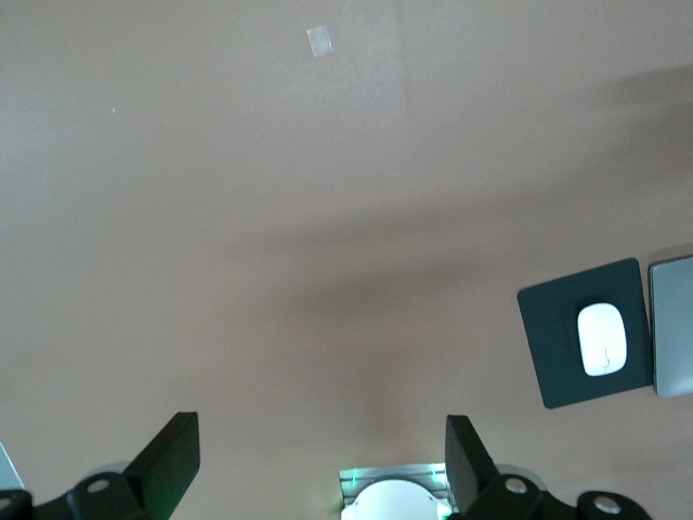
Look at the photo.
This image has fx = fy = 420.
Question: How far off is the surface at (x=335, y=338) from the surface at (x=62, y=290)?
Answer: About 418 mm apart.

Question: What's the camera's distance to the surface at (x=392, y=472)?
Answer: It's roughly 697 mm from the lens.

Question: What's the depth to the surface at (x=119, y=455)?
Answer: Roughly 724 mm.

